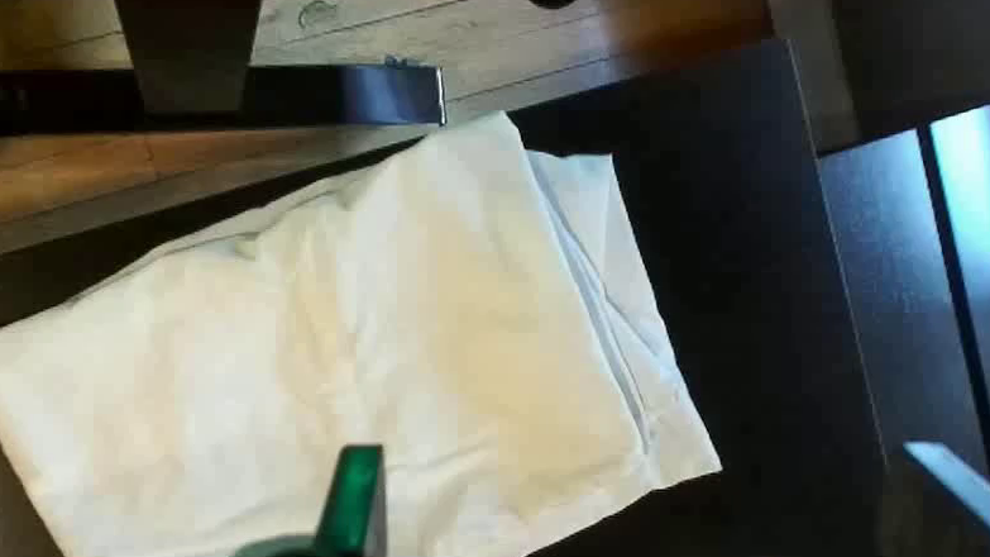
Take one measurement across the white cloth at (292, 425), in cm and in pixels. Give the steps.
Actual span ≈ 37.8 cm
Edge pixels: (48, 526), (647, 280)
Apparent span = sqrt((647 - 48)^2 + (526 - 280)^2) = 648 px
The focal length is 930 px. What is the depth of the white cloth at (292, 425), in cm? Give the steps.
Depth = focal length * actual span / apparent span = 930 * 37.8 / 648 = 54.2 cm
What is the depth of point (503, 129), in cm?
53.7
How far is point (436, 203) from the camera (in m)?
0.537
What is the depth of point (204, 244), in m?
0.513
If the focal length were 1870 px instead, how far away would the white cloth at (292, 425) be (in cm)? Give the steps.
Depth = focal length * actual span / apparent span = 1870 * 37.8 / 648 = 109.1 cm
